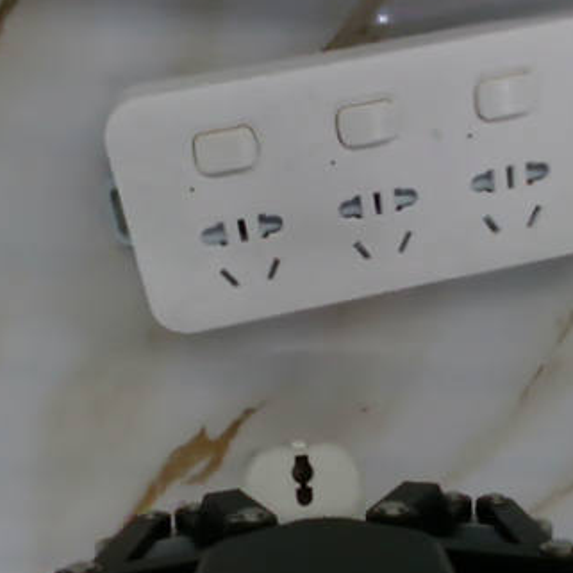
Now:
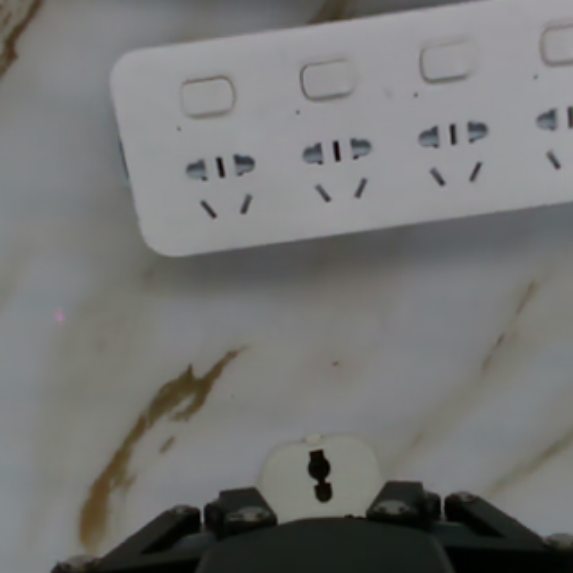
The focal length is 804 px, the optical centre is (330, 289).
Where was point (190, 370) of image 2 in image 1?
[202, 432]
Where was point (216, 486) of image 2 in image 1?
hidden
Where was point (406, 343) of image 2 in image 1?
[439, 384]
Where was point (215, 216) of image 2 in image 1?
[237, 285]
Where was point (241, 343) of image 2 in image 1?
[259, 399]
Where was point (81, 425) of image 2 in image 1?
[81, 500]
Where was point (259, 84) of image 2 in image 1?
[288, 133]
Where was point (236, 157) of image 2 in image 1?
[261, 218]
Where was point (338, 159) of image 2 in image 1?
[379, 212]
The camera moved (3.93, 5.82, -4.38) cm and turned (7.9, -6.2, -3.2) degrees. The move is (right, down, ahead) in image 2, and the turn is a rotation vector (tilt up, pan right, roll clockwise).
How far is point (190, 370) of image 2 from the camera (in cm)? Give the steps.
In image 1: (202, 432)
Lens distortion: small
With the camera's turn undone = (202, 432) rotated by (-7.9, 6.2, 3.2) degrees = (276, 542)
Disparity in y = 542 - 370 = 172 px
Pixels from centre = 542 - 289 = 253 px
Depth = (focal length * move down - pixels from centre * move ahead) / disparity = (804 * 5.82 - 253 * (-4.38)) / 172 = (4679.28 - (-1108.14)) / 172 = 5787.42 / 172 = 33.6 cm
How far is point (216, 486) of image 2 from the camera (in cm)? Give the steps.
In image 1: hidden, so can't triangulate
Depth: about 35.1 cm
